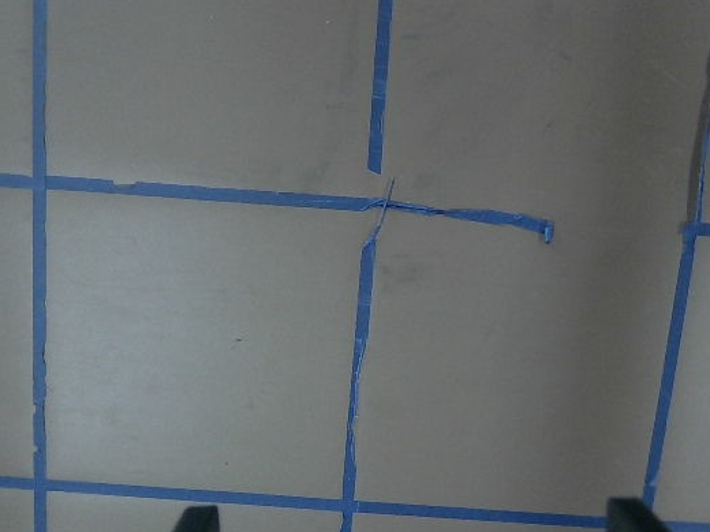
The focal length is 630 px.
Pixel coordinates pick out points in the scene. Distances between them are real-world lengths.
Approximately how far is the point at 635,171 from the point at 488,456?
0.243 m

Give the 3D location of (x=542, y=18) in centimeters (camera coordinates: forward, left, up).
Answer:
(45.1, -13.2, 17.4)

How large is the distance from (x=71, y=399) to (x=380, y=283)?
25.6cm

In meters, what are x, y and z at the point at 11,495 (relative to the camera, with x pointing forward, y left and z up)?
(0.501, 0.274, -0.184)

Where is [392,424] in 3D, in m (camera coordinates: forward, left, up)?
(0.490, -0.029, -0.124)

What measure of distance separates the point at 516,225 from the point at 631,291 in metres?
0.101

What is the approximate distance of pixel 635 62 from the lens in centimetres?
45.3

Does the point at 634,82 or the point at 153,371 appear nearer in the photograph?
the point at 634,82

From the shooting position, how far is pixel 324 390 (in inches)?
19.19

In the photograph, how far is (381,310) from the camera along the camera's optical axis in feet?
1.572

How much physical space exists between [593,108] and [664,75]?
0.054 meters

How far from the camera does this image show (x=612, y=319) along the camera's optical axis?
1.568ft

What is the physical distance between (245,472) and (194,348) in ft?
0.352

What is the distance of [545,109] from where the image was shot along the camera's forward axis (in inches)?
18.05

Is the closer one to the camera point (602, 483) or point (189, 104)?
point (189, 104)

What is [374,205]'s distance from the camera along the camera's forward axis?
46.9 centimetres

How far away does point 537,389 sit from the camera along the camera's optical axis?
0.485 m

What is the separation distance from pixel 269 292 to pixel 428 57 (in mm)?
205

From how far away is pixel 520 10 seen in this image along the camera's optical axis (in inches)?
17.73

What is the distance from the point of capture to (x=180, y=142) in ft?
1.525

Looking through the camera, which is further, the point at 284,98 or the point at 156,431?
the point at 156,431
